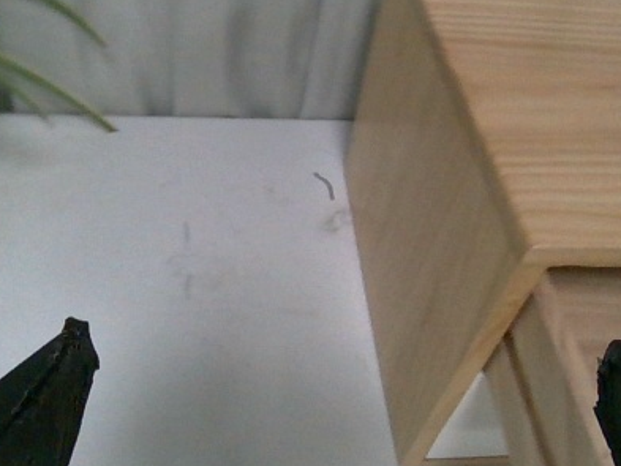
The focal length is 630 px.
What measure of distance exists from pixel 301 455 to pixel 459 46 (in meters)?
0.256

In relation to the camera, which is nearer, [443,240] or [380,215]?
[443,240]

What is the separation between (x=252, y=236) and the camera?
51.3 centimetres

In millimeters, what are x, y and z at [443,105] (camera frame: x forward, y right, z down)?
(321, 67, -65)

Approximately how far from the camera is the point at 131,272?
0.478 metres

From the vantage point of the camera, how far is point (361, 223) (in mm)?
495

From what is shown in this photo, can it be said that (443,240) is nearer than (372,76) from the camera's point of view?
Yes

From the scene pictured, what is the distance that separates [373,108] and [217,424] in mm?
244

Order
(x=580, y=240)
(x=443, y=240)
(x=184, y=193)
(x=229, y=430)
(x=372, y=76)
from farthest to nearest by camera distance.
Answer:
1. (x=184, y=193)
2. (x=372, y=76)
3. (x=229, y=430)
4. (x=443, y=240)
5. (x=580, y=240)

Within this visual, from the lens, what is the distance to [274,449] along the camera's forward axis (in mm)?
392

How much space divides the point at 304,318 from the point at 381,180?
114mm

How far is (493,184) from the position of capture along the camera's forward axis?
263 millimetres

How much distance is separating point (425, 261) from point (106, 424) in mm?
223

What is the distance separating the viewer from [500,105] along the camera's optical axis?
29.8cm

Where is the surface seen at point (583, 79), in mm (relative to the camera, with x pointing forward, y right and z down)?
(323, 139, -78)

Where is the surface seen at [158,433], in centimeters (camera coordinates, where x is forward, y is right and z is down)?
(39.3, -9.5, 12.5)

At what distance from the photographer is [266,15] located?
481 mm

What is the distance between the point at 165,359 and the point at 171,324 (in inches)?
1.11

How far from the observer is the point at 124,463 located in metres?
0.379

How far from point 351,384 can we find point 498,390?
0.146 meters

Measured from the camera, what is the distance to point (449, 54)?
0.329 metres

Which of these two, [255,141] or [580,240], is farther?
[255,141]

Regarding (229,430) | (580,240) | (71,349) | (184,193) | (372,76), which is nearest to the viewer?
(71,349)
